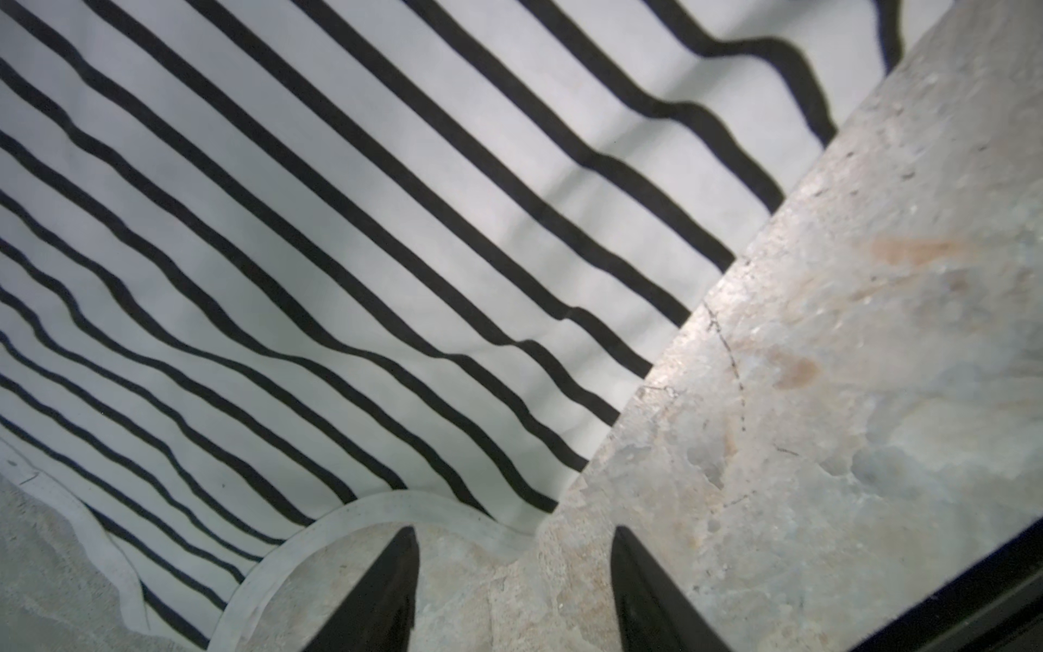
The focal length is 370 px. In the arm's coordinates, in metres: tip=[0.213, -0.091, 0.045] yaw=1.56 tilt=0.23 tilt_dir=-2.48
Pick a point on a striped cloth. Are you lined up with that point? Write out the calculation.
Striped cloth: at (371, 234)
Where the gripper would land: (527, 451)
Gap right in the image ~ -0.050 m
Gap up in the image ~ 0.070 m
Image right, in the arm's axes = (cos(yaw), sin(yaw)) = (cos(1.56), sin(1.56)) = (0.011, 1.000)
Image up, in the arm's axes = (-sin(yaw), cos(yaw)) = (-1.000, 0.011)
Move = gap right * image right + gap up * image up = -0.050 * (0.011, 1.000) + 0.070 * (-1.000, 0.011) = (-0.071, -0.049) m
Target = tip + move = (0.213, -0.091) + (-0.071, -0.049) = (0.142, -0.140) m
Length of the move = sqrt((-0.071)**2 + (-0.049)**2) = 0.086 m
Lined up (within 0.02 m)? 0.086 >= 0.02, so no
